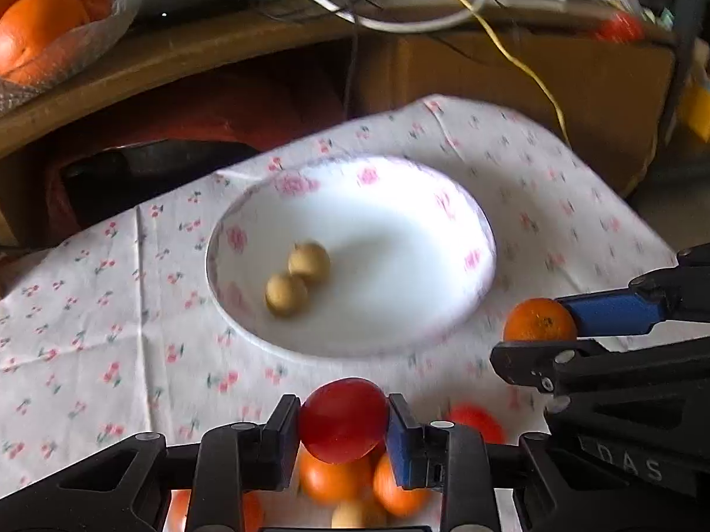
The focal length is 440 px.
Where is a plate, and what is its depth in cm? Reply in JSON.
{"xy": [462, 308], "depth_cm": 23.8}
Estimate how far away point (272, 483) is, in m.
0.103
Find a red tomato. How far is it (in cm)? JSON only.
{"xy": [343, 424], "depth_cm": 13.6}
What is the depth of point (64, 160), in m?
0.353
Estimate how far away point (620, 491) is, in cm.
6.4
